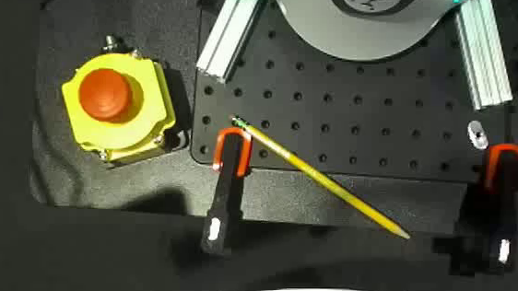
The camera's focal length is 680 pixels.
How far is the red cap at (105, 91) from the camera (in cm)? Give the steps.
Real size ≈ 4.1 cm
Endpoints: (105, 69), (105, 121)
Apparent size = 121 − 69 = 52 px
Distance from the camera = focal length × real size ÷ apparent size = 680 × 4.1 ÷ 52 = 53.6 cm
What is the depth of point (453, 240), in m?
0.61
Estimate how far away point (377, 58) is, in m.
0.57
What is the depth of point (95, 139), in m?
0.56
